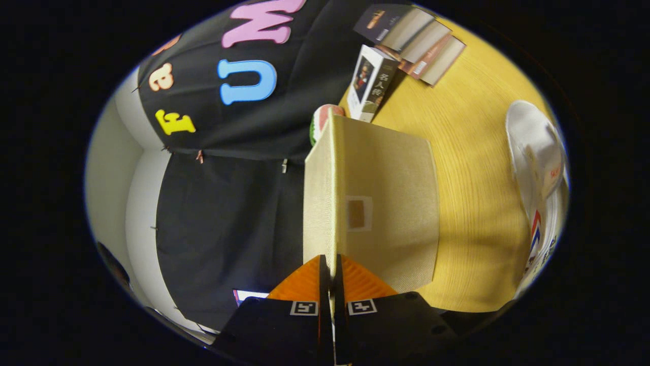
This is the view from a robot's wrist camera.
Q: From pixel [288, 138], how far is the spot at pixel [372, 84]? In centimeters, please. Number only.
A: 87
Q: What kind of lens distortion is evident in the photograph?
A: Strong fisheye distortion
Q: What's the as-the-crow-flies distance from the desk at pixel [472, 203] to the spot at pixel [356, 203]? In centimeters, please. Number only.
A: 16
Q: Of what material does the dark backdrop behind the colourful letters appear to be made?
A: Black fabric
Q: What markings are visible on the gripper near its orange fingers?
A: Square black-and-white fiducial markers are visible beside the orange fingers.
Q: whether pixel [199, 124] is farther from the viewer than the desk at pixel [472, 203]
True or false?
A: true
Q: Which has the larger depth value, the spot at pixel [356, 203] or the spot at pixel [372, 84]?
A: spot at pixel [372, 84]
